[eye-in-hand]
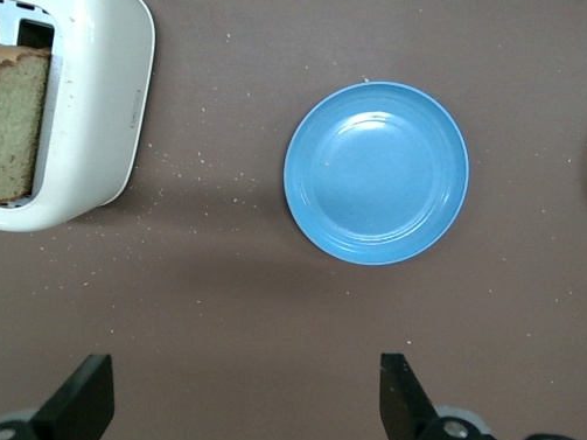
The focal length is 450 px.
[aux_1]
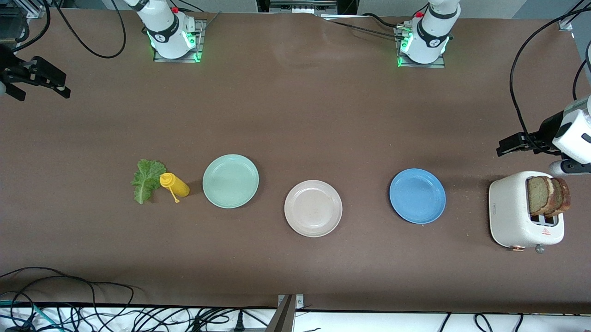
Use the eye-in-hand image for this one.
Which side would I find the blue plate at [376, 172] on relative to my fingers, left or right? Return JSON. {"estimate": "right"}
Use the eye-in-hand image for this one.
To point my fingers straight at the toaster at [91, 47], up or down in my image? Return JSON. {"estimate": "up"}
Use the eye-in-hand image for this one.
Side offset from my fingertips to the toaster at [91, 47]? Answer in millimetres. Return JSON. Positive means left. {"left_mm": 125}
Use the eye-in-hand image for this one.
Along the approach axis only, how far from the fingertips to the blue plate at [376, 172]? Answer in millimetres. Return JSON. {"estimate_mm": 342}
